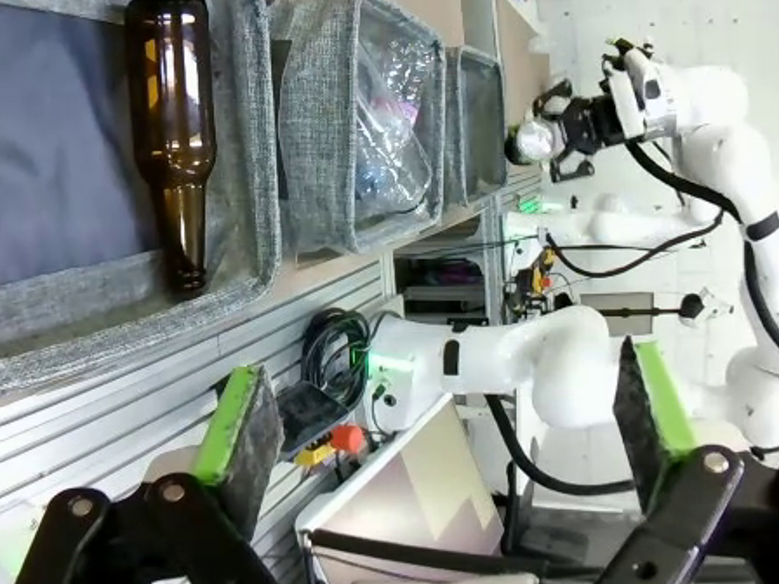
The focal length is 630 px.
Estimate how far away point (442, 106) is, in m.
0.74
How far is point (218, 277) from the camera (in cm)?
44.2
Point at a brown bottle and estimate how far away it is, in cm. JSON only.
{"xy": [166, 23], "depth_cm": 37.2}
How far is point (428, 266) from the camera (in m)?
2.35
